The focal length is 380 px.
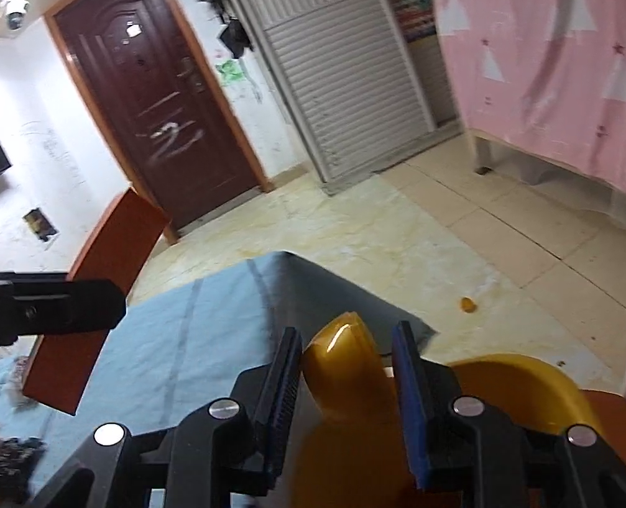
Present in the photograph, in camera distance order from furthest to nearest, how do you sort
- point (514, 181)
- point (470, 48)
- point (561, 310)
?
1. point (514, 181)
2. point (470, 48)
3. point (561, 310)

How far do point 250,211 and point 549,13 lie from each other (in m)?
2.122

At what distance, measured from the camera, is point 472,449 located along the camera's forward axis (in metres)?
0.066

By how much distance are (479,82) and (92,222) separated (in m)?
2.402

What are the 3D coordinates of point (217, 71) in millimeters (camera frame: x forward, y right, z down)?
(2277, -651, -1203)

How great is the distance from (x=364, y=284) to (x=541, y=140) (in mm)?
867

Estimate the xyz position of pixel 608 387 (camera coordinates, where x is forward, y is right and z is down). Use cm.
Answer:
(69.6, 72.3, 34.2)

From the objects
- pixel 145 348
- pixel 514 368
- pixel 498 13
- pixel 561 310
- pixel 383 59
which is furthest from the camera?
pixel 383 59

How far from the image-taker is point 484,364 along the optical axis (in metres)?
0.274

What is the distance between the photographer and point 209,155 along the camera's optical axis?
2.564 meters

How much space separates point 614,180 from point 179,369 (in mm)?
1199

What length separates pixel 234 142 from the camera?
8.393 ft

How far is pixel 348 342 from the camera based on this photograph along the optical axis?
11.0cm

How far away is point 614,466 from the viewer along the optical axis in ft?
0.156

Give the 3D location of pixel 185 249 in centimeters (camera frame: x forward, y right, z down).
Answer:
(255.2, -88.5, -2.9)

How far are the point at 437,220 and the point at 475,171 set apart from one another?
41.2cm

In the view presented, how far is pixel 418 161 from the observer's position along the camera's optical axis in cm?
211.3

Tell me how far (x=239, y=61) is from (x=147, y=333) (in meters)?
2.399

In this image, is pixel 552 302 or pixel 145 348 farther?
pixel 552 302

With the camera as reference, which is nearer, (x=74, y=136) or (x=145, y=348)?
(x=145, y=348)

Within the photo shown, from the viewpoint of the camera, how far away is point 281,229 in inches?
84.24

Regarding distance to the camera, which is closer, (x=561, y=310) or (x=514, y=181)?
(x=561, y=310)

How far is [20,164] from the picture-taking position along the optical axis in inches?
64.03
